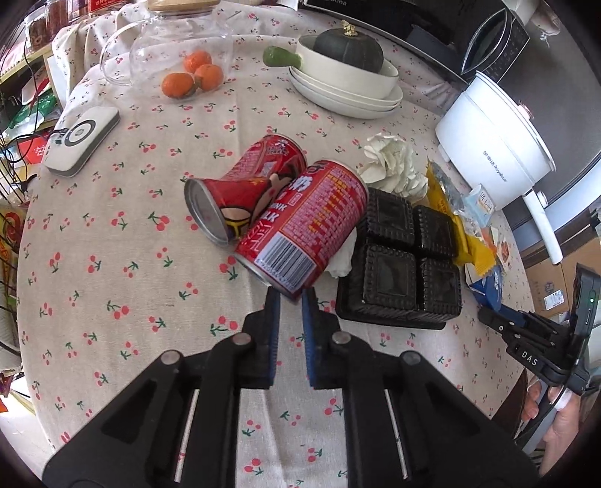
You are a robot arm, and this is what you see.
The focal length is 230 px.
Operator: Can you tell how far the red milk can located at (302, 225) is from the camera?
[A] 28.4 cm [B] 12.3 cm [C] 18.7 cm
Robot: B
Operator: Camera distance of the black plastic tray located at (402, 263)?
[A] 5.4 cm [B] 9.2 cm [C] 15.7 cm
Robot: C
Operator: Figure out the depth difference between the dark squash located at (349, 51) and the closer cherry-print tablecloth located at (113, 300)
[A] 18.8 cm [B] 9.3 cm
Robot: B
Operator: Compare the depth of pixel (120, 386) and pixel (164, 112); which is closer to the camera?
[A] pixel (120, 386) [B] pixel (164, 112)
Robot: A
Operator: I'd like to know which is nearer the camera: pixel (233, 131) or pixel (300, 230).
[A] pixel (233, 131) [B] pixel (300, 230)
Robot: B
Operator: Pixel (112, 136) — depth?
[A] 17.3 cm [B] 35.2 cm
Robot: A
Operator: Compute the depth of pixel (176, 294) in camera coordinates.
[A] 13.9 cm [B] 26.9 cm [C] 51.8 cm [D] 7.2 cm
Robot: A
